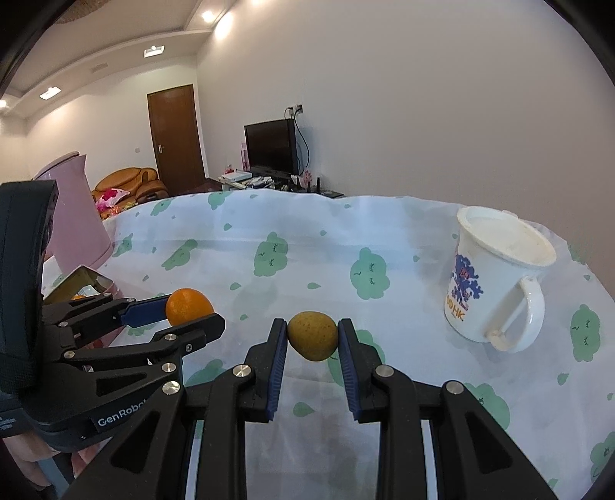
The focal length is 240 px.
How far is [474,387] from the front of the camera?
13.2cm

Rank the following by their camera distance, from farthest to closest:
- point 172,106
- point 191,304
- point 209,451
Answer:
point 172,106 → point 191,304 → point 209,451

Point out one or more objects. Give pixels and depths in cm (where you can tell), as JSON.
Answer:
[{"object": "mug", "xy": [496, 275], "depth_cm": 12.9}, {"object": "pink jug", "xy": [73, 227]}, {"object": "small yellow-brown fruit", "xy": [312, 335], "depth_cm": 10.9}]

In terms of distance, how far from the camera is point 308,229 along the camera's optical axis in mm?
294

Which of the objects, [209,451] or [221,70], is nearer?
[209,451]

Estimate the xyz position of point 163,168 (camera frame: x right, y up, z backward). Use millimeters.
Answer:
(-2605, 1717, -3341)

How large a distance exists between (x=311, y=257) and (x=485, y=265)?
0.635ft

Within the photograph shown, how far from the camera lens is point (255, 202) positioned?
32.1 centimetres

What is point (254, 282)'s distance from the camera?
0.258 meters

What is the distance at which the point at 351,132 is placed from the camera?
1.262 m

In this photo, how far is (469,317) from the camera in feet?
0.534

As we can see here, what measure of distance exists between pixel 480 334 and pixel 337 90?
1.534 metres

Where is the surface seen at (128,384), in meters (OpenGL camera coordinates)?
(-0.078, -0.051, -0.069)

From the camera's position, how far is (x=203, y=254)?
0.309 m

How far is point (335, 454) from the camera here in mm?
110

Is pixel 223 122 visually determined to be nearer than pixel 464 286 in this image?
No

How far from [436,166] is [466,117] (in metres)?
0.305

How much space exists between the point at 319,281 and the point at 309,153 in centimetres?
160.1
